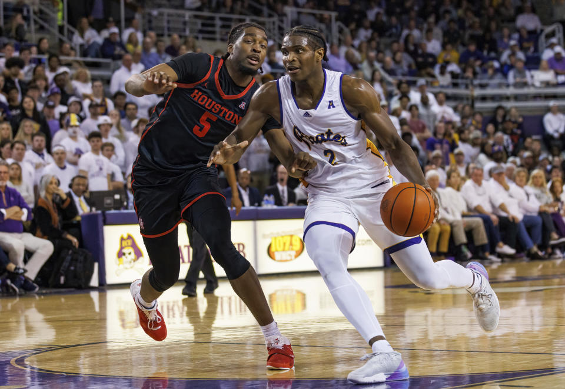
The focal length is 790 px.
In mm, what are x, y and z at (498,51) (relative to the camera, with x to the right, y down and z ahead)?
(6172, -4092, 22734)

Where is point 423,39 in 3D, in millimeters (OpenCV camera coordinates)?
(3934, -4336, 22172)

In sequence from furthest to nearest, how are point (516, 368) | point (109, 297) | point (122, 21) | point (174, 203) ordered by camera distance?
1. point (122, 21)
2. point (109, 297)
3. point (174, 203)
4. point (516, 368)

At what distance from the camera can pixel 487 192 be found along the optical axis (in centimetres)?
1470

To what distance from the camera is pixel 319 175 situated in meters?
4.64

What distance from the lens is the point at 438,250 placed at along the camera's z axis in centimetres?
1370

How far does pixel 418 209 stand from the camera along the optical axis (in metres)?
4.22

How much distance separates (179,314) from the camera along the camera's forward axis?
7.24 meters

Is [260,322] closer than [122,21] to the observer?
Yes

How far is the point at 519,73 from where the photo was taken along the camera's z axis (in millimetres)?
21266

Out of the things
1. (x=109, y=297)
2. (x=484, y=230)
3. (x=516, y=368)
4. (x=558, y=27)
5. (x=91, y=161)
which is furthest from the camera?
(x=558, y=27)

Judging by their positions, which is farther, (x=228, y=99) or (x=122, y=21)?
(x=122, y=21)

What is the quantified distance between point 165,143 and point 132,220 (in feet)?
19.3

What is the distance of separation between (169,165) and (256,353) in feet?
4.31

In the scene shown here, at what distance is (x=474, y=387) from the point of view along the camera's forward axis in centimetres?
358

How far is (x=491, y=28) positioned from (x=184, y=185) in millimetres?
20070

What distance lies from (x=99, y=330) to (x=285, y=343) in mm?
2364

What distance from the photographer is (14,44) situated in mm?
14492

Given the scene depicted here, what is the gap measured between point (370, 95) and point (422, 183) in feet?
1.87

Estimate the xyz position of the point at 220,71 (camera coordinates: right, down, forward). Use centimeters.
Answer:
(-40, -80, 515)

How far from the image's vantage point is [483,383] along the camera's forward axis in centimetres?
368

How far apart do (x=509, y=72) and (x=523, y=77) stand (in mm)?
472

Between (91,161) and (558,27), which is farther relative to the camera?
(558,27)
